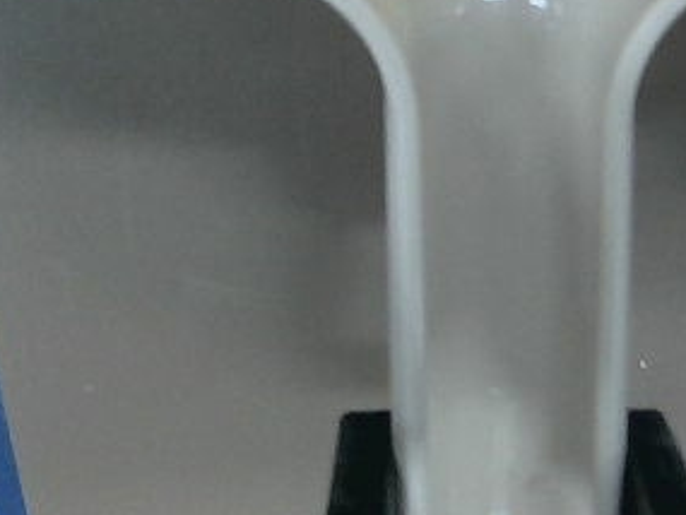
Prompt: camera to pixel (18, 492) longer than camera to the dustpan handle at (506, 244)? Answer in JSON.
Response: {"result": true}

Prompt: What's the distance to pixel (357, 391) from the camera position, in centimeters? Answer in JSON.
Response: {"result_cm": 23.8}

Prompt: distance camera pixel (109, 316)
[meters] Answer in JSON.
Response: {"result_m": 0.234}

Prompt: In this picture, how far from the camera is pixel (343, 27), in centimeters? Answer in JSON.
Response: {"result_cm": 20.3}

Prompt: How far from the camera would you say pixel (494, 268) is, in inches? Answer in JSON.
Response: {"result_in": 6.3}

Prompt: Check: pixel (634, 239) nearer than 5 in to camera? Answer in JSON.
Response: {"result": false}

